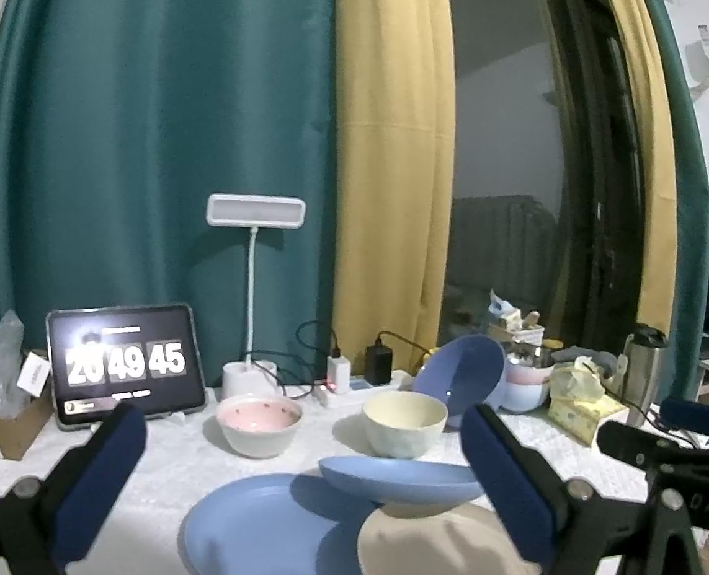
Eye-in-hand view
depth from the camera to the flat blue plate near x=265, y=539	30 centimetres.
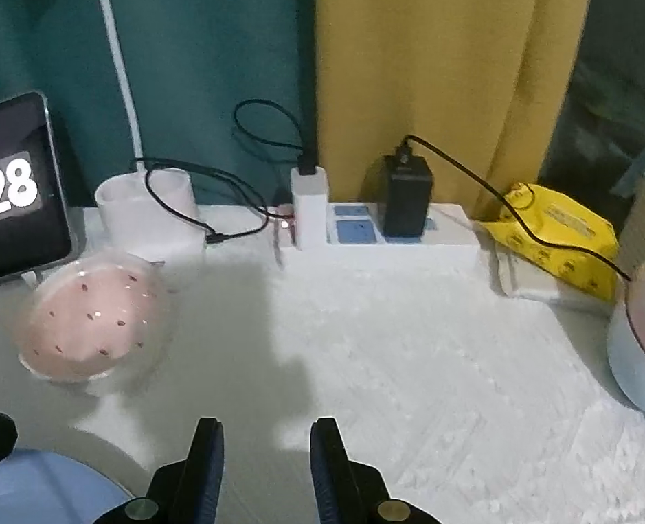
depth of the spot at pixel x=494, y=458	25 centimetres.
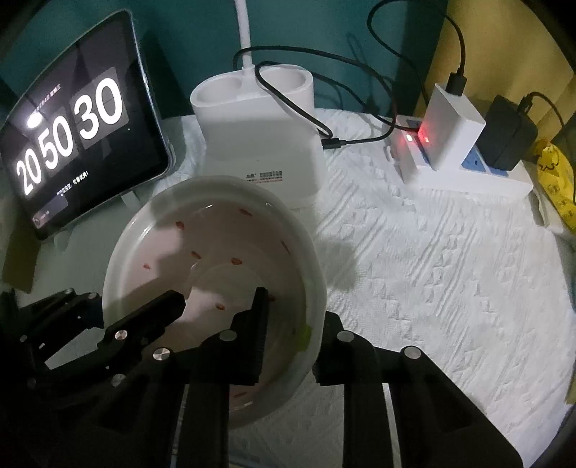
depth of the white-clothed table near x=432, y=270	12 centimetres.
